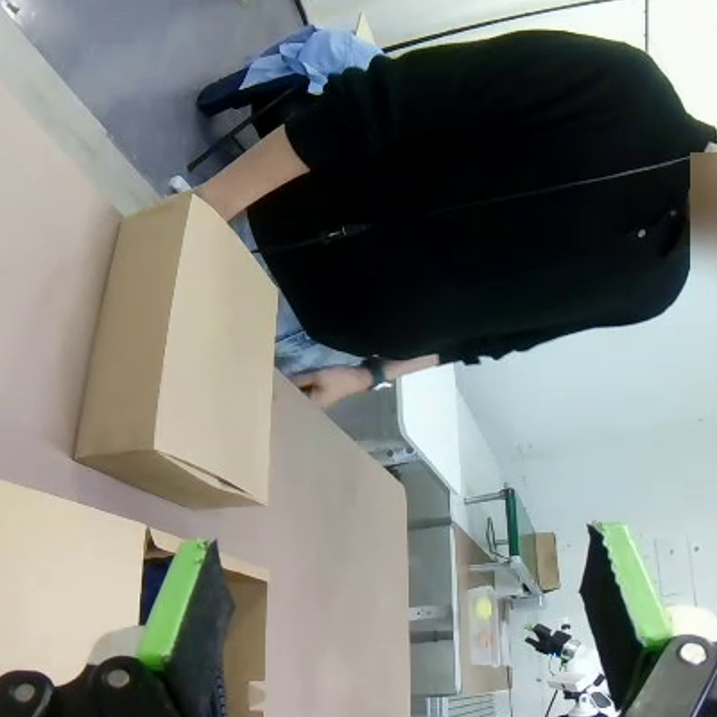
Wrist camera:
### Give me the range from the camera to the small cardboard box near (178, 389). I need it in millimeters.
489 millimeters.

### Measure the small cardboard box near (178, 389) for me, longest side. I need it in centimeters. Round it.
27 centimeters.

